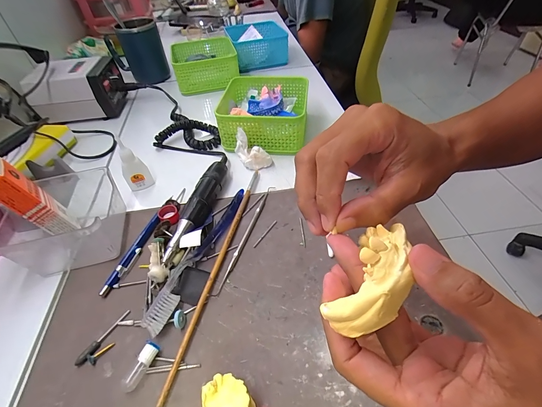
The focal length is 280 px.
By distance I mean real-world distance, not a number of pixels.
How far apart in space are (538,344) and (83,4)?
43.47 inches

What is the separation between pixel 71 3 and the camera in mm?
743

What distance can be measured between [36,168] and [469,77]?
104.37 inches

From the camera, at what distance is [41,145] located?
1.417ft

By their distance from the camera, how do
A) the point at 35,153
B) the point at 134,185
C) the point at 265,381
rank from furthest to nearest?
the point at 35,153 > the point at 134,185 > the point at 265,381

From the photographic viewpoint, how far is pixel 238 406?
192 millimetres

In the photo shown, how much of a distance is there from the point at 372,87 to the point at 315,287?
105.3 cm

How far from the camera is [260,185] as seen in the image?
1.257ft

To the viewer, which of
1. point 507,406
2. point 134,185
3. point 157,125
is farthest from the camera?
point 157,125

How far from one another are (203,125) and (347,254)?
0.38 metres

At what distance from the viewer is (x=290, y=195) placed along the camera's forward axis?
36.4 centimetres

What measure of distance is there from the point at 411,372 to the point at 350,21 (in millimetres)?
1126

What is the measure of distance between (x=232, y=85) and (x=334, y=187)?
0.37 m

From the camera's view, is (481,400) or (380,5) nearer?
(481,400)

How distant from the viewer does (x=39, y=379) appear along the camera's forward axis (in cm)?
23.3

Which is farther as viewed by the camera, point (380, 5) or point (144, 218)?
point (380, 5)

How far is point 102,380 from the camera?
22.8 cm

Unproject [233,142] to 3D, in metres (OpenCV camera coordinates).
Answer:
(-0.056, -0.091, 0.422)

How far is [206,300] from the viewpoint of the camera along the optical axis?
0.886 ft

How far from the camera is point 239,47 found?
605mm

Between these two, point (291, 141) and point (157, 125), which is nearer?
point (291, 141)

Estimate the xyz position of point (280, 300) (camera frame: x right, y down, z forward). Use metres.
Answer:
(0.009, 0.092, 0.268)

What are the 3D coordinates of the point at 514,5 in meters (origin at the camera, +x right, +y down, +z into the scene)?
(1.572, -1.275, 1.815)
